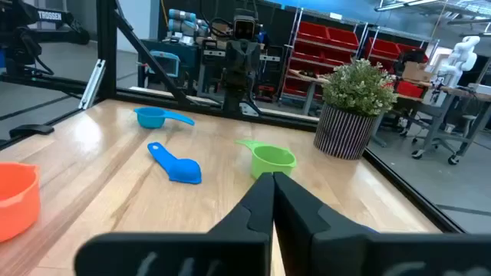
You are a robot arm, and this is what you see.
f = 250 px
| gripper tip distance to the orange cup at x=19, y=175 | 32.4 cm |
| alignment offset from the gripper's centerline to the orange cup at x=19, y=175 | left: 27.3 cm, then down: 8.3 cm |
